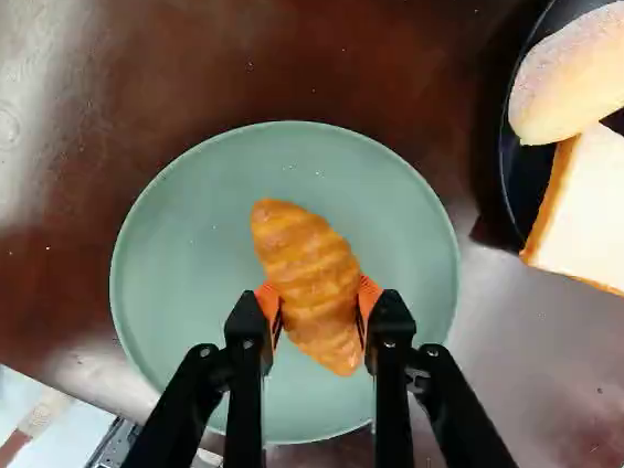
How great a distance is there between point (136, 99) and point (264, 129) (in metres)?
0.087

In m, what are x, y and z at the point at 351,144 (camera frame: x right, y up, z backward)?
(0.027, 0.061, -0.176)

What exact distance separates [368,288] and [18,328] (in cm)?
27.1

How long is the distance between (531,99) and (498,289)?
156 millimetres

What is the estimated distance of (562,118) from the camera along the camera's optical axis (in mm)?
153

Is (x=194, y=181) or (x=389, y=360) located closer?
(x=389, y=360)

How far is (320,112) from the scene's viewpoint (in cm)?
18.4

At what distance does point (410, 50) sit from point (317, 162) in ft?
0.331

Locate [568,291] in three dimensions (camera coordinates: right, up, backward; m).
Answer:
(0.242, -0.055, -0.239)

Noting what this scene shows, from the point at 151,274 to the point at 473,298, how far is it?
26.4 cm

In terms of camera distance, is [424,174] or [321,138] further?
[424,174]

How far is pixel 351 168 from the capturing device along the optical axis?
184 millimetres

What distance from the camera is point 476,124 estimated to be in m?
0.195

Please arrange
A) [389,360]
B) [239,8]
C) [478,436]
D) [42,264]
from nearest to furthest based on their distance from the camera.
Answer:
[478,436] → [389,360] → [239,8] → [42,264]

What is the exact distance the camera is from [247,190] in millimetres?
187

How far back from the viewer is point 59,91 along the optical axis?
168mm

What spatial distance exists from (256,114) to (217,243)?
0.096 meters

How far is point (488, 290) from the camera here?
231 millimetres

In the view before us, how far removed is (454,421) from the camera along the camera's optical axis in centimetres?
9.2

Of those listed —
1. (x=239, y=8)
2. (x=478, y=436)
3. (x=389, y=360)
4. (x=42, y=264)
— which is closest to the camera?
(x=478, y=436)

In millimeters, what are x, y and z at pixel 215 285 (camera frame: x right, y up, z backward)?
(-73, -39, -203)

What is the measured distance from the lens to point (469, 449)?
0.083 m

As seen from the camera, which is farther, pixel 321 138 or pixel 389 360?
pixel 321 138
